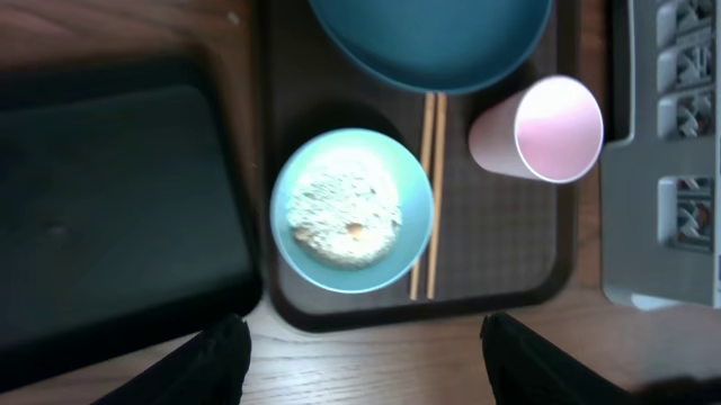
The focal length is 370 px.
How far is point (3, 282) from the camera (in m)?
0.258
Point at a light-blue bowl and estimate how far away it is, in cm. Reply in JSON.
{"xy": [352, 281], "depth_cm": 28.8}
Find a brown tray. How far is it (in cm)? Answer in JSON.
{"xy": [507, 246], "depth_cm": 35.6}
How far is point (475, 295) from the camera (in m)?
0.351
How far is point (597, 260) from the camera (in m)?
0.388
